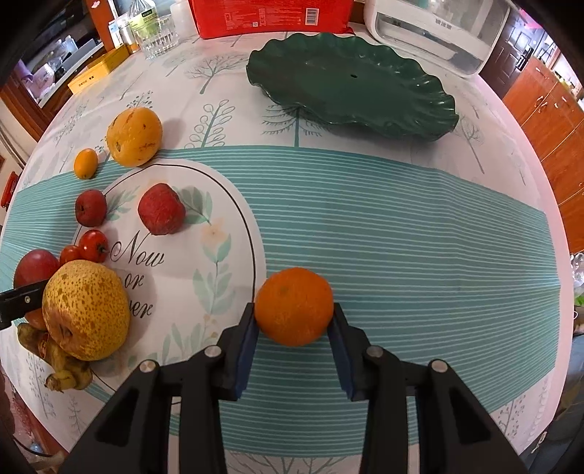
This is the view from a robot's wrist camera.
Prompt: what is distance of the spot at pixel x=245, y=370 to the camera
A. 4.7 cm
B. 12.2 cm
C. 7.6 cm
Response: C.

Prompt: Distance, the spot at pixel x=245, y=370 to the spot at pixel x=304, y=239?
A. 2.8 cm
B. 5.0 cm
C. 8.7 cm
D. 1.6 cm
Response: C.

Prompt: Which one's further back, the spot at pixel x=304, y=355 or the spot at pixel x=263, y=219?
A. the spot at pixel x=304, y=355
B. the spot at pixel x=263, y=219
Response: B.

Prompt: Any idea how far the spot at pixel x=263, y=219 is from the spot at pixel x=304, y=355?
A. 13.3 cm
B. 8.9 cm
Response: B.

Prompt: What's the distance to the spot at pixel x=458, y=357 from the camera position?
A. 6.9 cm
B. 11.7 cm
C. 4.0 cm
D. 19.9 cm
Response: B.

